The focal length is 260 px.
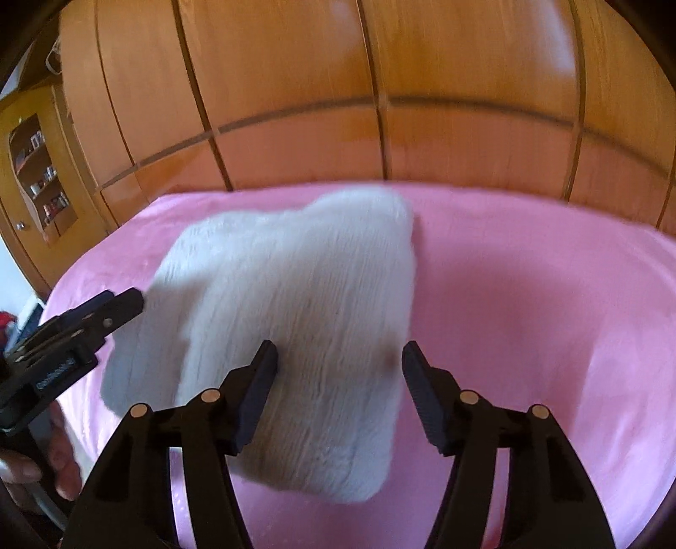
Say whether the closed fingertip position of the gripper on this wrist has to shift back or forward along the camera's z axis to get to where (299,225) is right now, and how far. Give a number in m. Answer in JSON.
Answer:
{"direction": "forward", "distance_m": 0.070}

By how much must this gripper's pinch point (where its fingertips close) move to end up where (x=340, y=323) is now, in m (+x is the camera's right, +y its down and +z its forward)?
(0.000, -0.015, 0.003)

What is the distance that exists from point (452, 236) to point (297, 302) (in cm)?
20.5

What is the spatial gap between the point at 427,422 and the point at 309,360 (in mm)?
62

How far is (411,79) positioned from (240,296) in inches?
17.24

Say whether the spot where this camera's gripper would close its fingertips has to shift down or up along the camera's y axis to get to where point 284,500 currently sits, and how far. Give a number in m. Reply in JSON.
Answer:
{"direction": "down", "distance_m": 0.089}

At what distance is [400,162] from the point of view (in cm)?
45.3

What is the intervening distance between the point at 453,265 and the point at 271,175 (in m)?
0.472

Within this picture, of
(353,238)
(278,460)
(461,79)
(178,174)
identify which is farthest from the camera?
(178,174)

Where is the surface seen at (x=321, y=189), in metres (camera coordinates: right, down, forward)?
(-0.028, -0.160, 0.433)

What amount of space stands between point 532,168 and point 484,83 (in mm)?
185

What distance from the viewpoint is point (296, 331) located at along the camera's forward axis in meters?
0.128

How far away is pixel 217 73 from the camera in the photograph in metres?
0.385

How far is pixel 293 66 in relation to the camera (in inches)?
14.19

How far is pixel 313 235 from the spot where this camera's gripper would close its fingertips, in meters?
0.089

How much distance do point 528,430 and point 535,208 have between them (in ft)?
1.283

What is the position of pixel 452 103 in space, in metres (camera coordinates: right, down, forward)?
(0.197, -0.307, 0.341)

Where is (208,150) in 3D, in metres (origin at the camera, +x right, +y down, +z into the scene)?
(-0.321, -0.323, 0.529)

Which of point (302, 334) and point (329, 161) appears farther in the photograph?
point (329, 161)

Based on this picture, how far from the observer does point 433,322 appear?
185 millimetres

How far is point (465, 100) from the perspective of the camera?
1.075 feet

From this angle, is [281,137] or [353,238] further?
[281,137]

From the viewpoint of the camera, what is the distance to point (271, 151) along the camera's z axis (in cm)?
50.9

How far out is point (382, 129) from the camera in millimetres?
416

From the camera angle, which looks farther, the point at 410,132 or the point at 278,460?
the point at 410,132

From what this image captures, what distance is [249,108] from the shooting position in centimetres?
44.2

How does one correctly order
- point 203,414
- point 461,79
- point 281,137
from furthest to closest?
point 281,137
point 461,79
point 203,414
